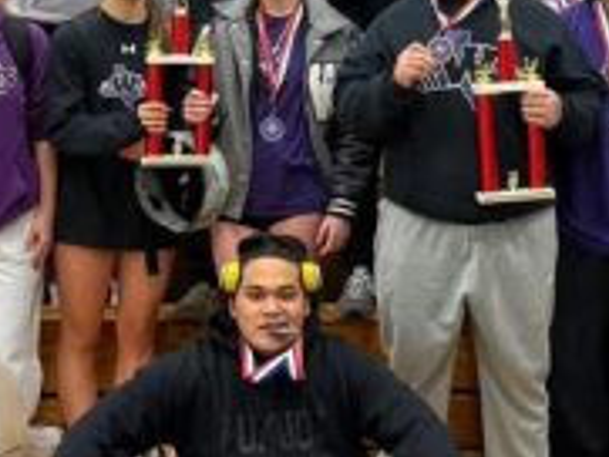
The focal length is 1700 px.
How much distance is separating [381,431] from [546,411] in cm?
85

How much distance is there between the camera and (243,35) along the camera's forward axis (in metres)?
4.60

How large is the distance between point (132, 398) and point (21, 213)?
106 cm

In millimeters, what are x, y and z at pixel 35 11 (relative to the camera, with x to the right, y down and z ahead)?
(-795, -642, 5027)

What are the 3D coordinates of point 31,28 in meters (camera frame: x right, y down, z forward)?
(-0.75, -0.55, 4.66)

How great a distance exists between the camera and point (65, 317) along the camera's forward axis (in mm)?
4676

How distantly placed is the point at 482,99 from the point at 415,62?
0.20 m

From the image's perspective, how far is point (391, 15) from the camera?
4.42m

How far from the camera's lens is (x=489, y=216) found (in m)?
4.30

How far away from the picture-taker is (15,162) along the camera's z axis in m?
4.61

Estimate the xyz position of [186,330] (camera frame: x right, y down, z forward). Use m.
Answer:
(-0.36, 0.31, 5.17)

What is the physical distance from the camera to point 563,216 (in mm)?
4565

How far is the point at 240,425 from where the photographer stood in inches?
153

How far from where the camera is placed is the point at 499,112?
4.30 meters

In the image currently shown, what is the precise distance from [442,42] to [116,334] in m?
1.43

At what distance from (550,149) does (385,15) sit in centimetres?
56

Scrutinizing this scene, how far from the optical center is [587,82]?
4.34 m

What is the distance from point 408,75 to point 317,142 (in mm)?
536
